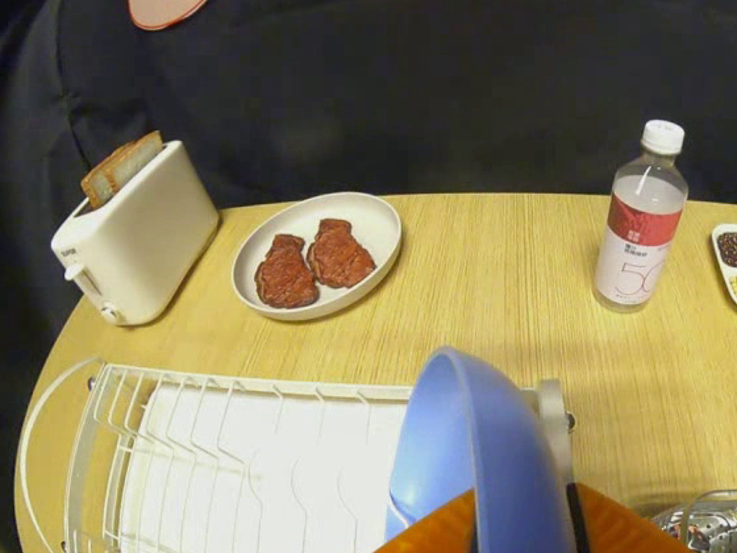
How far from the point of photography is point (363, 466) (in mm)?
283

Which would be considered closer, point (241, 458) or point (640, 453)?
point (640, 453)

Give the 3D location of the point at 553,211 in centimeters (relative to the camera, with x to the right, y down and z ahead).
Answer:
(20.0, -8.7, 44.2)

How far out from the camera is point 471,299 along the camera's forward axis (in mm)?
378

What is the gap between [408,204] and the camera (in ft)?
1.696

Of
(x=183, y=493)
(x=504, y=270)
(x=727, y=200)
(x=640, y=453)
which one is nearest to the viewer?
(x=640, y=453)

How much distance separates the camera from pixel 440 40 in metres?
0.450

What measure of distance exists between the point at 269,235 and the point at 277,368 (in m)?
0.200

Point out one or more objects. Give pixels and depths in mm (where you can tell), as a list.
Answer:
- white toaster (134, 235)
- dish (363, 219): 493 mm
- plate (482, 469)
- worktop (488, 270): 399 mm
- rack (198, 482): 310 mm
- bottle (640, 217): 247 mm

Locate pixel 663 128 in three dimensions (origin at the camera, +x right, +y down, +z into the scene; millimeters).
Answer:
(178, -118, 216)

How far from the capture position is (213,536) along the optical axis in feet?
0.890

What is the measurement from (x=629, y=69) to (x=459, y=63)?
0.206m

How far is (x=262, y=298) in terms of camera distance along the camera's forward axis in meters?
0.434

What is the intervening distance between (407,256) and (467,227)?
77 millimetres

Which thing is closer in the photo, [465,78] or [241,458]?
[241,458]

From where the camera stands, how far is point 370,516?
0.833 ft

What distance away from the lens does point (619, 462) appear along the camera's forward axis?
0.760 ft

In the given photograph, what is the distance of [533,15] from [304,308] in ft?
1.437
